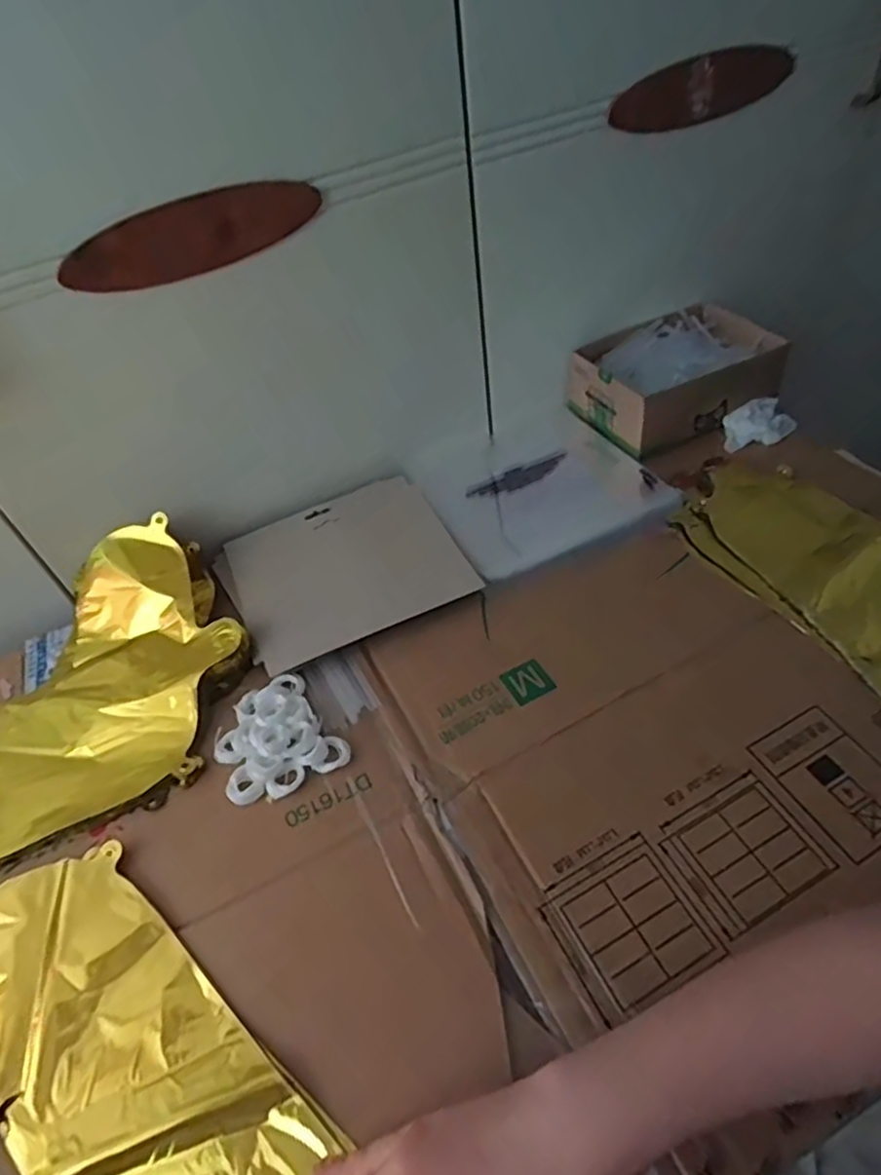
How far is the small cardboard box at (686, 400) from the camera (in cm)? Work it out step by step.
Edge pixels: (580, 418), (781, 336)
Physical size ~ 24.5 cm
Apparent size = sqrt((781 - 580)**2 + (418 - 336)**2) = 217 px
Focal length ~ 660 px
Depth = focal length * physical size / apparent size = 660 * 24.5 / 217 = 74.5 cm
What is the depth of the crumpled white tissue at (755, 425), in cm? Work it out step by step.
Edge pixels: (723, 436), (796, 422)
Physical size ~ 7.8 cm
Apparent size = sqrt((796 - 723)**2 + (436 - 422)**2) = 74 px
Depth = focal length * physical size / apparent size = 660 * 7.8 / 74 = 69.6 cm
